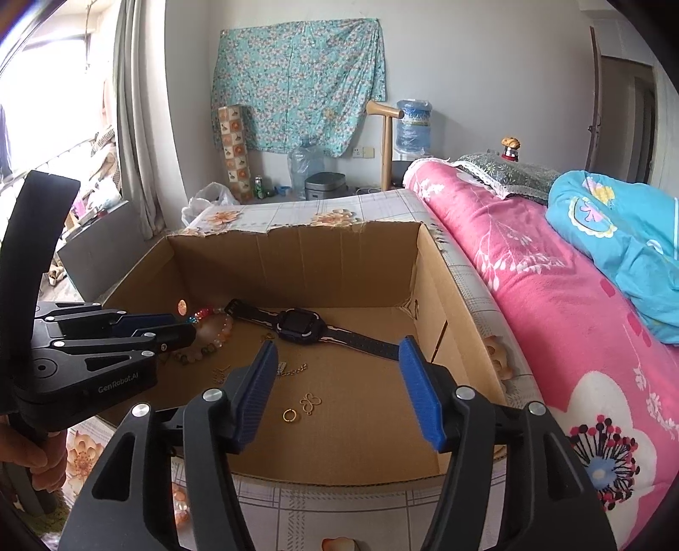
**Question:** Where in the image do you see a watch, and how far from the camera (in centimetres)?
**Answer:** <299, 326>, 28.0 centimetres

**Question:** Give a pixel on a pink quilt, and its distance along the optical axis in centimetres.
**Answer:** <552, 305>, 24.9 centimetres

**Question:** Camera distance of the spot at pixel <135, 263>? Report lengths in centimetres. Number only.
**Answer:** 129.5

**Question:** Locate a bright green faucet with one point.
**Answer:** Not visible.

